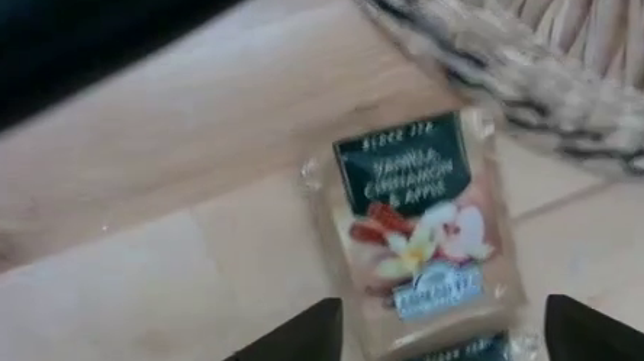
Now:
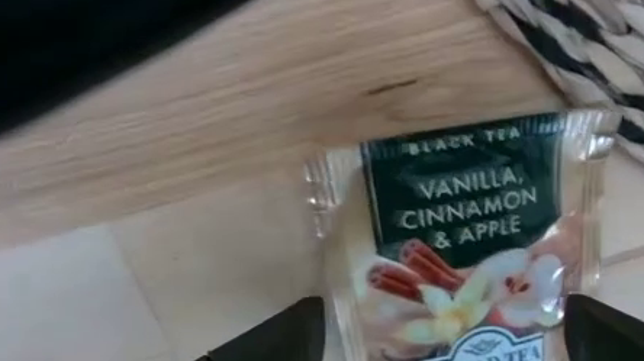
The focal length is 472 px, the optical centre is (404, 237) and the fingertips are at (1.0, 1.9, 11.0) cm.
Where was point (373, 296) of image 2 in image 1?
[355, 247]
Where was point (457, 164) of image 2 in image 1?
[396, 149]
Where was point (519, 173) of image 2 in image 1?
[438, 152]
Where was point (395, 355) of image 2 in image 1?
[375, 289]
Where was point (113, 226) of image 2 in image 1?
[193, 210]
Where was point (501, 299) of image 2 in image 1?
[442, 240]
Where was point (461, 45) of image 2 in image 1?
[402, 80]
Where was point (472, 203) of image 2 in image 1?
[410, 175]
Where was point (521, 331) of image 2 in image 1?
[461, 262]
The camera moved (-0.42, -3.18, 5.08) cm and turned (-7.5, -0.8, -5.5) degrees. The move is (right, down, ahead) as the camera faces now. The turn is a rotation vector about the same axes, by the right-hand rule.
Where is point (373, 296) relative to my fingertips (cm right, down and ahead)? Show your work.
In image 1: (355, 247)
Lens distortion: small
Corrected for the turn = (355, 247) rotated by (7.5, 0.8, 5.5) degrees = (364, 181)
Disparity in y = 181 − 296 = -115 px
Pixels from centre = 181 − 237 = -56 px
Depth = (focal length × move down − pixels from centre × move ahead) / disparity = (472 × (-3.18) − (-56) × 5.08) / (-115) = (-1500.96 − (-284.48)) / (-115) = -1216.48 / (-115) = 10.6 cm
Right of the camera = (x − centre x) × depth / focal length = (373 − 404) × 10.6 / 472 = -0.7 cm
Down from the camera = (y − centre y) × depth / focal length = (296 − 237) × 10.6 / 472 = 1.3 cm
From the fingertips = (right, down, depth) − fingertips = (-0.7, 1.3, 10.6) − (1.0, 1.9, 11.0) = (-1.7, -0.6, -0.4) cm
If I closed now, would that point be between the fingertips? yes
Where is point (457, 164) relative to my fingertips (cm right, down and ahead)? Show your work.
In image 1: (396, 149)
Lens distortion: small
Corrected for the turn = (396, 149) rotated by (7.5, 0.8, 5.5) degrees = (414, 83)
Disparity in y = 83 − 164 = -81 px
Pixels from centre = 83 − 237 = -154 px
Depth = (focal length × move down − pixels from centre × move ahead) / disparity = (472 × (-3.18) − (-154) × 5.08) / (-81) = (-1500.96 − (-782.32)) / (-81) = -718.64 / (-81) = 8.9 cm
Right of the camera = (x − centre x) × depth / focal length = (457 − 404) × 8.9 / 472 = 1.0 cm
Down from the camera = (y − centre y) × depth / focal length = (164 − 237) × 8.9 / 472 = -1.4 cm
From the fingertips = (right, down, depth) − fingertips = (1.0, -1.4, 8.9) − (1.0, 1.9, 11.0) = (0.0, -3.3, -2.1) cm
If I closed now, would that point be between the fingertips? no
